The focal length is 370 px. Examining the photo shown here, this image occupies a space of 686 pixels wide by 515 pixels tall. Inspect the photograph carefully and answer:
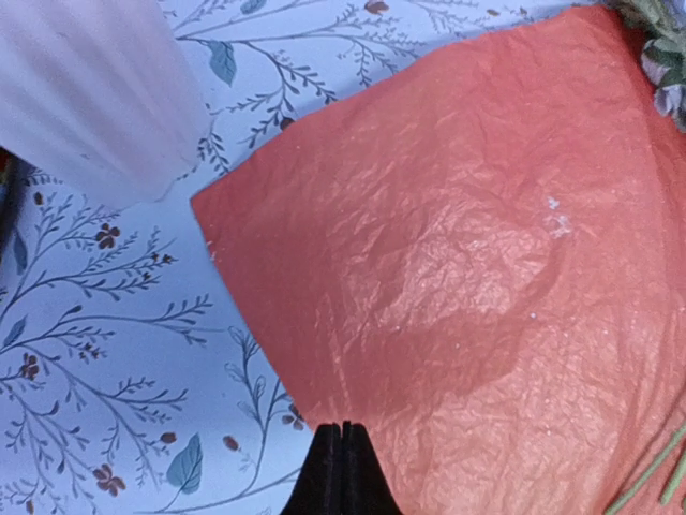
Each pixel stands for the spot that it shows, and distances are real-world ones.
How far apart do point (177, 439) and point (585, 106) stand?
0.27m

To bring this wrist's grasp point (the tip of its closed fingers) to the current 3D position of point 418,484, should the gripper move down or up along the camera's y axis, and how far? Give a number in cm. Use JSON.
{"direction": "down", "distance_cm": 5.0}

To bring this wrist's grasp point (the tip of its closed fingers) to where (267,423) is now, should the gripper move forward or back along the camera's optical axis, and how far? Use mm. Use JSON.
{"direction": "forward", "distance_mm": 51}

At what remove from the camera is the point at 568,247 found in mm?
145

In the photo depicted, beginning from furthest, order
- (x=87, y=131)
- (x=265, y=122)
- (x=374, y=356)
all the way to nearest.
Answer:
(x=265, y=122) → (x=374, y=356) → (x=87, y=131)

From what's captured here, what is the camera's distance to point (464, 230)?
144mm

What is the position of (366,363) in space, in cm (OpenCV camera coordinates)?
(1.1, 4.6, 14.6)

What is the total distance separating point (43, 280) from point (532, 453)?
263 millimetres

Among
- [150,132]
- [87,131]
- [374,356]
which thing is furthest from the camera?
[374,356]

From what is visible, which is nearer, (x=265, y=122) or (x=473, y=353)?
(x=473, y=353)

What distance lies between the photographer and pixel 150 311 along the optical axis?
0.502 feet

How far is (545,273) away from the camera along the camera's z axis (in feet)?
0.47

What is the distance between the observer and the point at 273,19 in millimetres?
185

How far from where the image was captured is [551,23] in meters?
0.17

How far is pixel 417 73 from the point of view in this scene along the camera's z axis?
0.495 ft

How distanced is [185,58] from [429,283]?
18.1 centimetres

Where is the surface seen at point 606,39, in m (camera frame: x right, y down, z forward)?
(0.175, -0.141, 0.167)

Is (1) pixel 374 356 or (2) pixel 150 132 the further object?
(1) pixel 374 356

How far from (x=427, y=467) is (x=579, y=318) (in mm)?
97

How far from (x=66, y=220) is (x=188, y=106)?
94mm

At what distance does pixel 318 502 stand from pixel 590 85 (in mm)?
228

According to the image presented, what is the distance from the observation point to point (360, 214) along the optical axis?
0.485 feet

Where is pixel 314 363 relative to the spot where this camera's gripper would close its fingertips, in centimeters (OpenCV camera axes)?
(-1.1, -0.6, 5.4)

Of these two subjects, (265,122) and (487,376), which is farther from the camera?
(265,122)

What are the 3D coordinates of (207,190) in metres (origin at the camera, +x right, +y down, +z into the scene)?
(-0.063, -0.030, 0.164)

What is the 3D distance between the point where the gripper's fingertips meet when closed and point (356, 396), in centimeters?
5.3

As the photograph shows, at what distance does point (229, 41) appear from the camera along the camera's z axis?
0.18 meters
